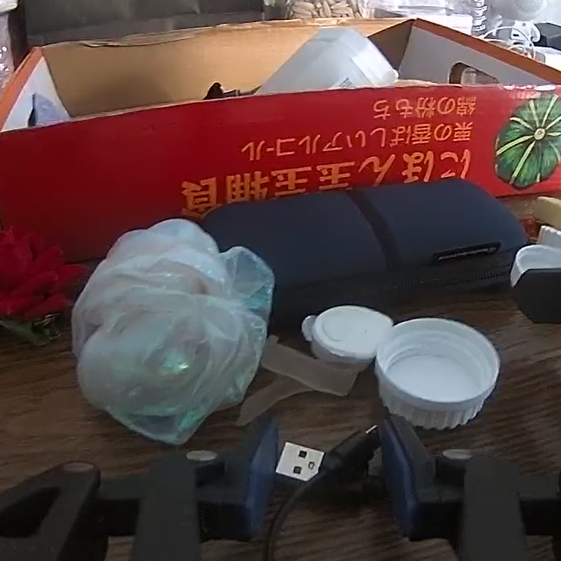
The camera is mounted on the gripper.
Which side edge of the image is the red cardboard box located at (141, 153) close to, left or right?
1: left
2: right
1
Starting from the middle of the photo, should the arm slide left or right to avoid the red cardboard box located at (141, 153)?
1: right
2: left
1
